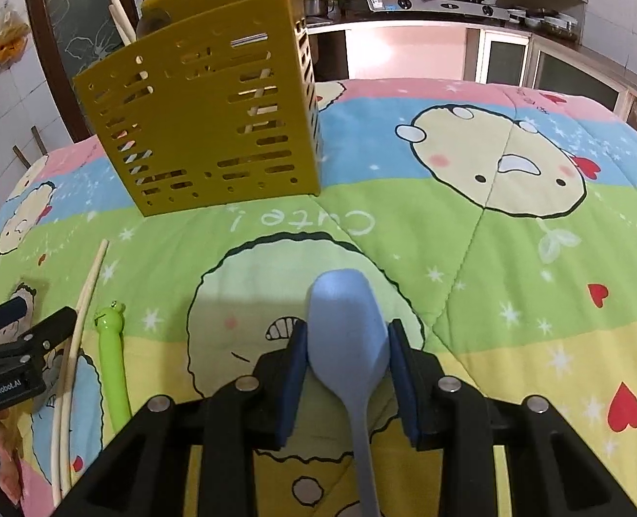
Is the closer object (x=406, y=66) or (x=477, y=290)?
(x=477, y=290)

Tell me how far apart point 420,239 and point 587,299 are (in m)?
0.101

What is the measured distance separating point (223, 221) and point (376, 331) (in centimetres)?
12.9

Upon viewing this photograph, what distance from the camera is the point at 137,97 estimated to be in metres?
0.140

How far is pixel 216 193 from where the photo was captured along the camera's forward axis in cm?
20.1

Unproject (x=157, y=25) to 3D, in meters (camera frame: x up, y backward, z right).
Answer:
(0.178, -0.155, -0.132)

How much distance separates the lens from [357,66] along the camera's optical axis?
90.6cm

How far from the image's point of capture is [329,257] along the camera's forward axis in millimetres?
157

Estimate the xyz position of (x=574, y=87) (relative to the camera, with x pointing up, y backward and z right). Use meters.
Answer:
(0.727, -0.759, 1.063)

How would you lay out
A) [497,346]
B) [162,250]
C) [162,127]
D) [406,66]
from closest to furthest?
[497,346]
[162,127]
[162,250]
[406,66]

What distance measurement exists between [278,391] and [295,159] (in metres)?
0.141

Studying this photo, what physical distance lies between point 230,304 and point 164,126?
0.388 ft

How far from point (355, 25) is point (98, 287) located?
101.4cm

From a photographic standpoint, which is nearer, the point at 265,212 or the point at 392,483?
the point at 392,483

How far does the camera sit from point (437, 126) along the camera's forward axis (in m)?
0.217

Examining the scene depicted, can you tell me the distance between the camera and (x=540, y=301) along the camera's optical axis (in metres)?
0.115

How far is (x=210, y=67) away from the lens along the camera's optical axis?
13.2 centimetres

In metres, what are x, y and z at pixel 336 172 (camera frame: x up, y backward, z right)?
(0.060, -0.203, 0.012)

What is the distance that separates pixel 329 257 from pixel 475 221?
0.281 feet

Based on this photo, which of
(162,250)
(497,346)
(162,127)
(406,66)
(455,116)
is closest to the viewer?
(497,346)

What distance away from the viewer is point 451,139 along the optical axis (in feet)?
0.672

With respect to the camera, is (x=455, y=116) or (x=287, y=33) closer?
(x=287, y=33)

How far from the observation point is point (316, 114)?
0.639ft
